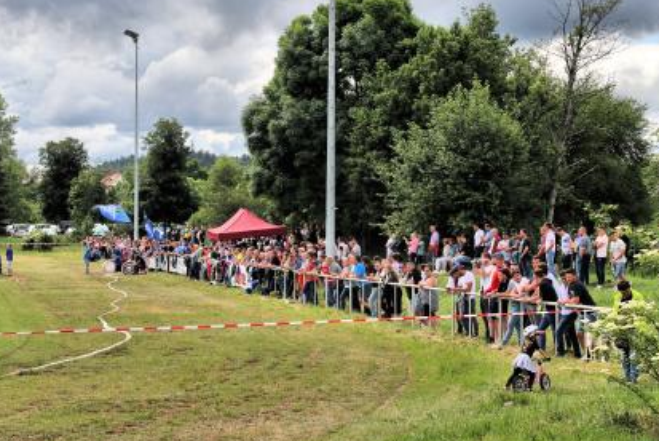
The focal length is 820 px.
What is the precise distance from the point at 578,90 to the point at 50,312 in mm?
26103

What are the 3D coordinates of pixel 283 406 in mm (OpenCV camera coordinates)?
(-688, 2768, 12284)

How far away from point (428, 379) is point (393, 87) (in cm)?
2942

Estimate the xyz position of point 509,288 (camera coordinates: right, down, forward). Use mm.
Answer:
(3969, 1491, 18045)

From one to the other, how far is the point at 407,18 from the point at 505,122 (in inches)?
652

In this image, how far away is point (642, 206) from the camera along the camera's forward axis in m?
62.2

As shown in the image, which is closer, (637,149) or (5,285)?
(5,285)

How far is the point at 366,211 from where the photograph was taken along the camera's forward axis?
45.3 meters

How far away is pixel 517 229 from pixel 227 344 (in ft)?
57.9

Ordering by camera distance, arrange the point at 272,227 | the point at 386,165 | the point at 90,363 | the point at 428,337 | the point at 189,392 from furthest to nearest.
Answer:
the point at 272,227 > the point at 386,165 > the point at 428,337 > the point at 90,363 > the point at 189,392

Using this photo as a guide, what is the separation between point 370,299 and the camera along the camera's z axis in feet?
76.0

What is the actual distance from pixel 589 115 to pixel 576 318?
4626cm

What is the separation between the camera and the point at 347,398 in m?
13.0

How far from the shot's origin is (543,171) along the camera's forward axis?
40023 millimetres

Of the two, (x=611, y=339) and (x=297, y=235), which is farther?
(x=297, y=235)

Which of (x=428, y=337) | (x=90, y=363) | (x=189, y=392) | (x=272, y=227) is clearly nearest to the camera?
(x=189, y=392)

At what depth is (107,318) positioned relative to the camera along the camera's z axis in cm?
2376

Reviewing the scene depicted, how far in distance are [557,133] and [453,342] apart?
2838 centimetres

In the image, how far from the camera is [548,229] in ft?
79.1

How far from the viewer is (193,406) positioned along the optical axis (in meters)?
12.3

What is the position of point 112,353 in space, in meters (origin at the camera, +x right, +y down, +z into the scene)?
(-4.51, 2.77, 17.22)

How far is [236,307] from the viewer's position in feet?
87.5
